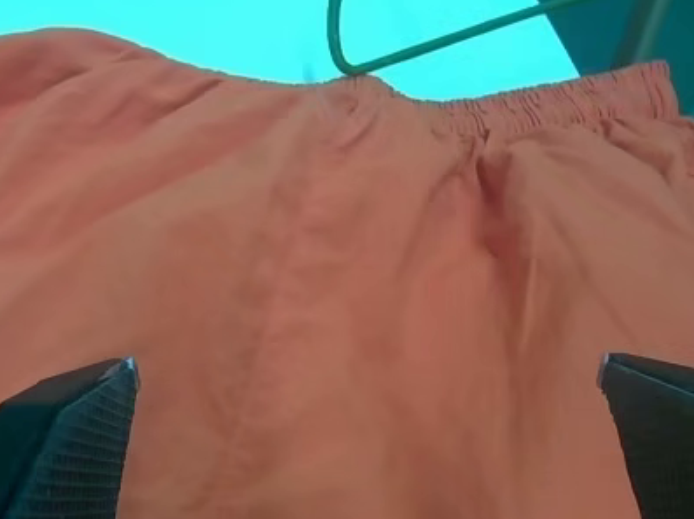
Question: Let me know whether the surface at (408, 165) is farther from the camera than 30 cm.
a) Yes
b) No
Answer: b

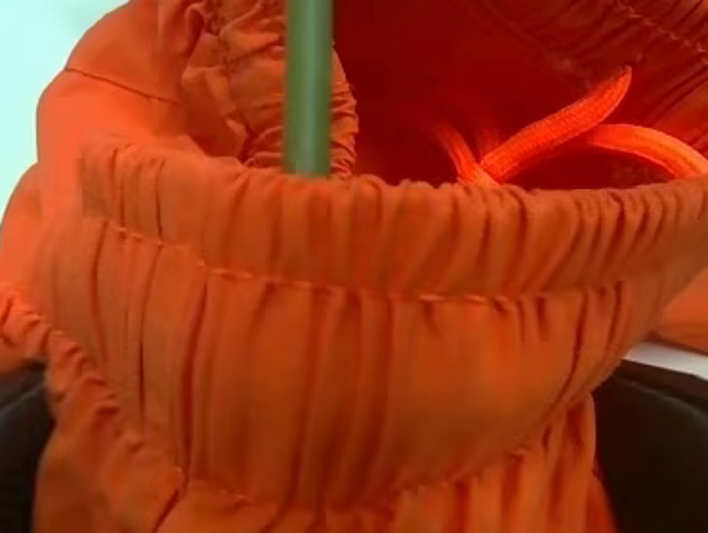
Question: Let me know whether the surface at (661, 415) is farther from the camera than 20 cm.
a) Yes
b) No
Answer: b

